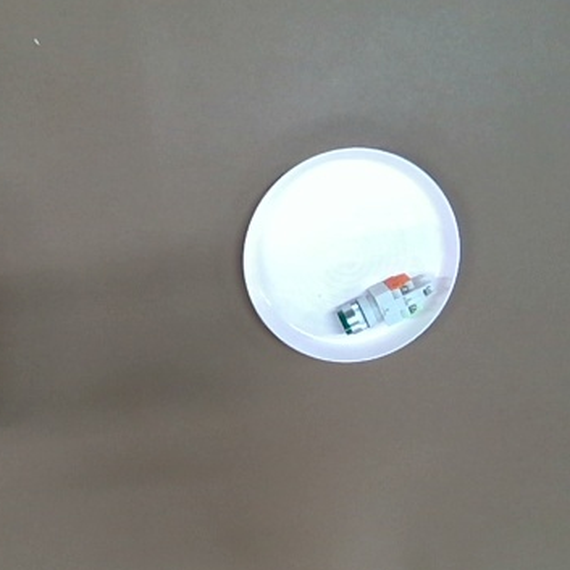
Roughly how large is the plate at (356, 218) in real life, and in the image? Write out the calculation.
Real span ≈ 18.5 cm
Opposite edges: (244, 255), (459, 255)
Span in the image = 459 − 244 = 215 px
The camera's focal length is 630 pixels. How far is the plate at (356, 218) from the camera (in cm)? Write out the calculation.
Depth = focal length × real span / span in the image = 630 × 18.5 / 215 = 54.2 cm
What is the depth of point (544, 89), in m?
0.503
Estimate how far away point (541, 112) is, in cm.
50.8
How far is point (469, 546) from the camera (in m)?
0.635
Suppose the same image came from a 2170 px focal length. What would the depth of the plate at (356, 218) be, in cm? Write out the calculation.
Depth = focal length × real span / span in the image = 2170 × 18.5 / 215 = 186.7 cm
